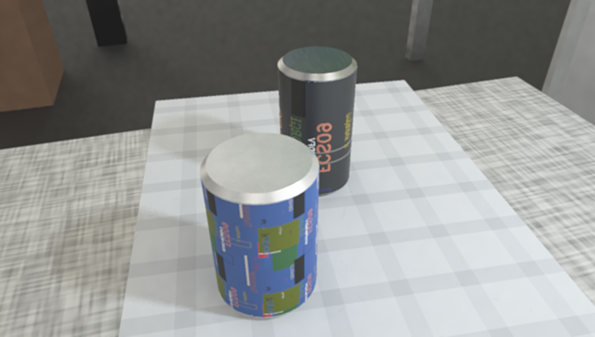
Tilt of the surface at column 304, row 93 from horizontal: 90 degrees
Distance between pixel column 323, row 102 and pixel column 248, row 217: 14.2 centimeters
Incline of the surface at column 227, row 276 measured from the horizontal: 90 degrees
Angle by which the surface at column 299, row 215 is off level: 90 degrees
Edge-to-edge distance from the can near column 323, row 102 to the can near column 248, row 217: 6.6 centimeters
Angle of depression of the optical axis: 36 degrees
